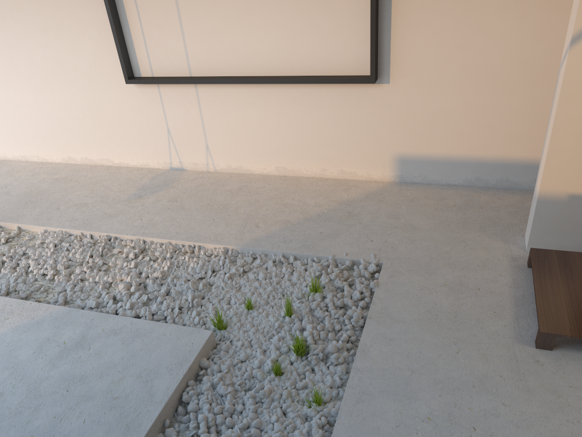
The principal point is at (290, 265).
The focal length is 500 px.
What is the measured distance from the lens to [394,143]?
3633 millimetres

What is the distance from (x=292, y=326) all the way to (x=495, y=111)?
202 centimetres

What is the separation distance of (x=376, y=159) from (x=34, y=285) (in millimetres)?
2498

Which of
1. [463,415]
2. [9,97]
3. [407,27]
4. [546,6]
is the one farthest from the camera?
[9,97]

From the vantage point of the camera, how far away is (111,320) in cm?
262

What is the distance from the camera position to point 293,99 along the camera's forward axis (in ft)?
12.1

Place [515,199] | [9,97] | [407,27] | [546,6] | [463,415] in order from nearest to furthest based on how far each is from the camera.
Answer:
[463,415]
[546,6]
[407,27]
[515,199]
[9,97]

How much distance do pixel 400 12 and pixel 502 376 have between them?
2298 mm

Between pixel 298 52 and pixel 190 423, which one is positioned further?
pixel 298 52

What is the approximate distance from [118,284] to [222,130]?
1640mm

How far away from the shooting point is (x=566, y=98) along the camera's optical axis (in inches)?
94.6

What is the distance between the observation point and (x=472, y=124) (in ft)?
11.1

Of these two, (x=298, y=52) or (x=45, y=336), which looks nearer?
(x=45, y=336)

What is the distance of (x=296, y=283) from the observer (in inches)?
114

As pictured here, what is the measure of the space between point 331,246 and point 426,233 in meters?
0.61

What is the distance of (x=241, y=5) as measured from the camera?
340 centimetres

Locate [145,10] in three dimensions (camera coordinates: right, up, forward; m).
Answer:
(-1.05, 1.85, 3.63)

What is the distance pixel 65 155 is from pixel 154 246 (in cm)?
197

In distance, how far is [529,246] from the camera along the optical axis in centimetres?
288

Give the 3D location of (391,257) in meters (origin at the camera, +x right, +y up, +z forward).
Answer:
(0.60, 0.05, 2.98)

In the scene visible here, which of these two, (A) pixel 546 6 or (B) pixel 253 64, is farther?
(B) pixel 253 64

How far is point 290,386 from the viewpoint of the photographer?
2.25 meters

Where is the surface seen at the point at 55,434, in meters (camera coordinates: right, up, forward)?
(-0.95, -0.68, 2.04)
